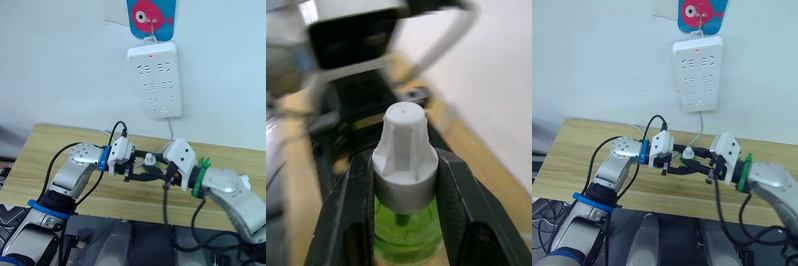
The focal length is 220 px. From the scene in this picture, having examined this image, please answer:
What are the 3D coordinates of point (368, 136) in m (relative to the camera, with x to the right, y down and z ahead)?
(-0.019, 0.002, 0.129)

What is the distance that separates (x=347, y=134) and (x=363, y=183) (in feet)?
0.193

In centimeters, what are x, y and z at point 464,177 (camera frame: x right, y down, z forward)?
(2.1, 1.5, 7.3)

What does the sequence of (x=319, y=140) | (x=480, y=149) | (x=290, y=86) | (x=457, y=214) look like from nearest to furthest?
(x=457, y=214) < (x=319, y=140) < (x=290, y=86) < (x=480, y=149)

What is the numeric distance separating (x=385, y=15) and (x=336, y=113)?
0.186 ft

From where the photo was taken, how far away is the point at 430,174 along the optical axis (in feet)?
0.262

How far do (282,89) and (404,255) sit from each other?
157 millimetres

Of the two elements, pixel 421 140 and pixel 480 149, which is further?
pixel 480 149

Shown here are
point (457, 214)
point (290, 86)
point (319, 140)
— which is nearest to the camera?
point (457, 214)

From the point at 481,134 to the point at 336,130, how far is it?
0.304m

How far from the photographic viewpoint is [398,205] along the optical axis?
83 millimetres

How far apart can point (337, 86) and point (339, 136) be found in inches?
1.22

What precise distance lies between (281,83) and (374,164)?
0.135 metres

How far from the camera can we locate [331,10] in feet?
0.302

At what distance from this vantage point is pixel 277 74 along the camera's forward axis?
0.537ft

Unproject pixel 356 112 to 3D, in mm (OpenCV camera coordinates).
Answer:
(-24, -11, 121)

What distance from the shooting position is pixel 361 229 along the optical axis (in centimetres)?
5.9

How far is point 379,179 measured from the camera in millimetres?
81

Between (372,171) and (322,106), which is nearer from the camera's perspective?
(372,171)

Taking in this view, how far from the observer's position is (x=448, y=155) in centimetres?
8.8

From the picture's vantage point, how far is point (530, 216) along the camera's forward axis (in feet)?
0.901

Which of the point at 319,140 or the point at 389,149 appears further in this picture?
the point at 319,140

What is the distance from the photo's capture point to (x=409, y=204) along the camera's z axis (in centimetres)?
8.3
